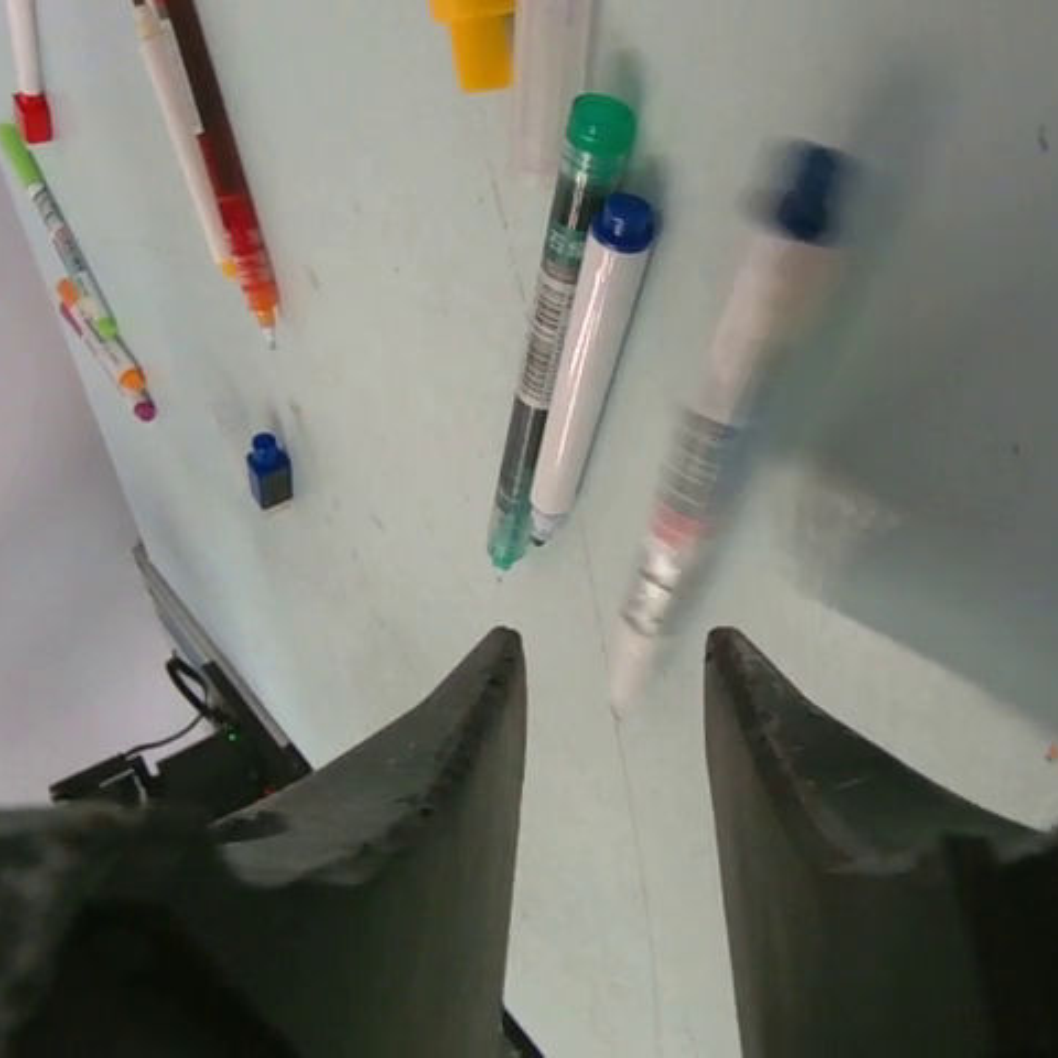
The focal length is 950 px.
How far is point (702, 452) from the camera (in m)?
0.16
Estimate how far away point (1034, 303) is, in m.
0.10
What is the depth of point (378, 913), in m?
0.07
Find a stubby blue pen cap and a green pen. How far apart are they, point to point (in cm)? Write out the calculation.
Stubby blue pen cap: pixel (814, 164), depth ≈ 11.8 cm
Green pen: pixel (49, 214), depth ≈ 53.7 cm
Offset in the image plane ≈ 37.5 cm
Depth offset = 53.7 - 11.8 = 41.9 cm
Straight-line distance = sqrt(offset in the image plane^2 + depth offset^2) = sqrt(37.5^2 + 41.9^2) = 56.2 cm
